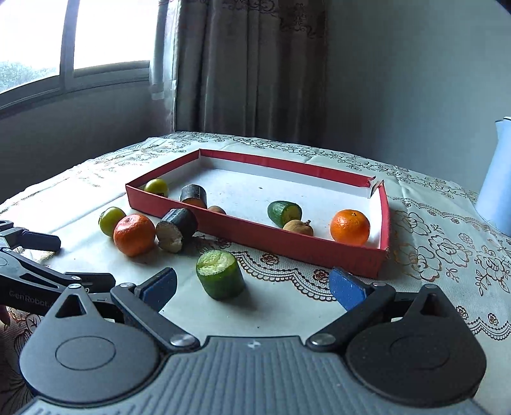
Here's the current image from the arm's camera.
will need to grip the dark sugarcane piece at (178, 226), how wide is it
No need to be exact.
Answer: 35 millimeters
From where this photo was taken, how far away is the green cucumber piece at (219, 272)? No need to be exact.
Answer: 169 millimeters
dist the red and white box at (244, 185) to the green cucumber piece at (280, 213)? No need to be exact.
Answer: 125 millimeters
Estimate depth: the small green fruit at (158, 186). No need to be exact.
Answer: 293 millimeters
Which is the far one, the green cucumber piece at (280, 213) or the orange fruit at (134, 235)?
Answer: the green cucumber piece
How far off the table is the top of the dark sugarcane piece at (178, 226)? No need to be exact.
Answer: 31 millimeters
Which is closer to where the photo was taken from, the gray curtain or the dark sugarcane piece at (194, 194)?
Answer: the dark sugarcane piece
